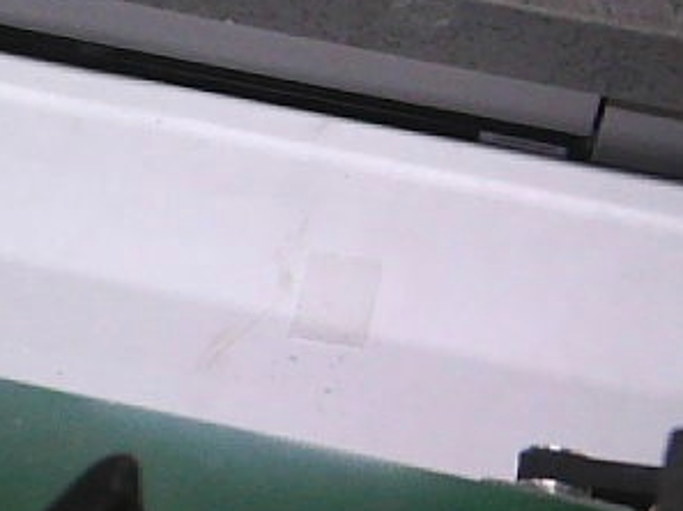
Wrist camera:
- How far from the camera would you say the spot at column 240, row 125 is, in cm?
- Roughly 49.3 centimetres.
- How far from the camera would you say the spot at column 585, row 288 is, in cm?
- Roughly 44.9 centimetres.
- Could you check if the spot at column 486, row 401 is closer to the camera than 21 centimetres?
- No.
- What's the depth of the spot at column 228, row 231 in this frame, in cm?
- Roughly 46.5 centimetres.
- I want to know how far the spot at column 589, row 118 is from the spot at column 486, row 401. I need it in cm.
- Roughly 13.3 centimetres.
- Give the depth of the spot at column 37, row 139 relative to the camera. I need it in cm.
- Roughly 48.9 centimetres.
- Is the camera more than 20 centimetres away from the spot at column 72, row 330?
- Yes.
